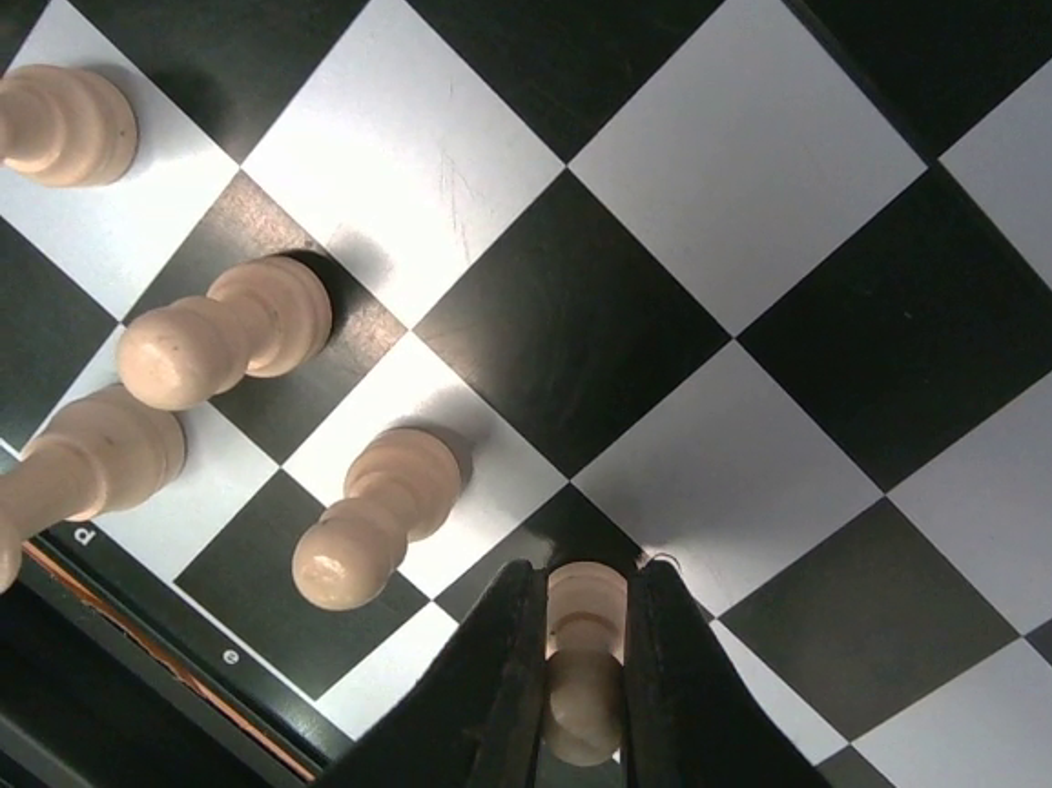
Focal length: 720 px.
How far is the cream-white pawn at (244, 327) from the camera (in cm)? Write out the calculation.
True span ≈ 2.8 cm
Edge pixels: (127, 386), (322, 288)
Span in the image = sqrt((322 - 127)^2 + (386 - 288)^2) = 218 px
Depth = focal length * true span / span in the image = 720 * 2.8 / 218 = 9.2 cm
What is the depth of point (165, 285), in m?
0.10
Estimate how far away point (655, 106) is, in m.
0.09
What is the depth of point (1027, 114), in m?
0.08
